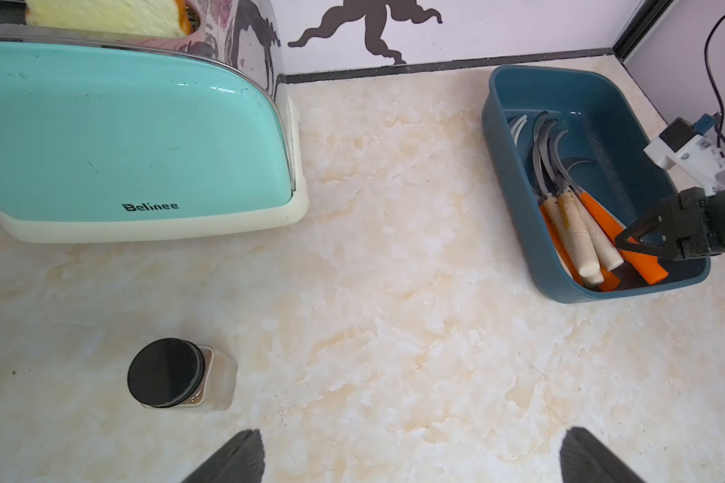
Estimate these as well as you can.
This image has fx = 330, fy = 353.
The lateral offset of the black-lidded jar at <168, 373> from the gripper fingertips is 0.161 meters to the left.
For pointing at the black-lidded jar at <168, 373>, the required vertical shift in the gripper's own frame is down.
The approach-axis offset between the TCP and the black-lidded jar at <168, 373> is 0.106 meters.
